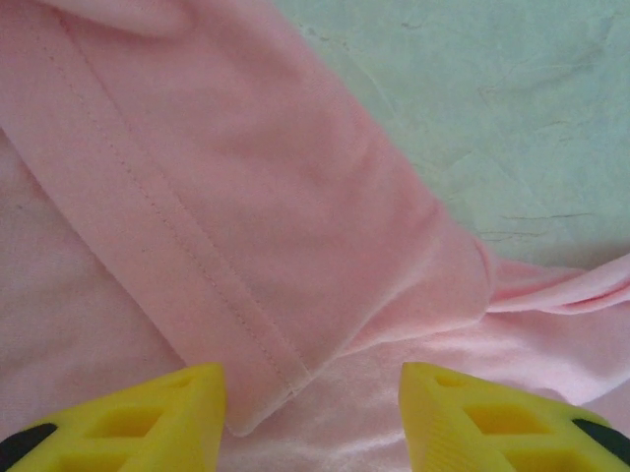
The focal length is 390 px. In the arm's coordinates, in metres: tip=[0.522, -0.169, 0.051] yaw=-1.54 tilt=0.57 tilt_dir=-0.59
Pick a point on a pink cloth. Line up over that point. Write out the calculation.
Pink cloth: at (207, 204)
Where the gripper would land: (290, 361)
Gap right in the picture ≈ -0.023 m
Gap up in the picture ≈ 0.045 m
Picture right, in the arm's axes = (cos(yaw), sin(yaw)) = (cos(-1.54), sin(-1.54)) = (0.031, -1.000)
Picture up, in the arm's axes = (-sin(yaw), cos(yaw)) = (1.000, 0.031)
Move = gap right * picture right + gap up * picture up = -0.023 * (0.031, -1.000) + 0.045 * (1.000, 0.031) = (0.044, 0.024) m
New position = tip + move = (0.522, -0.169) + (0.044, 0.024) = (0.566, -0.145) m
Length of the move = sqrt(0.044^2 + 0.024^2) = 0.050 m
Lined up before the move (within 0.02 m)? 0.050 >= 0.02, so no
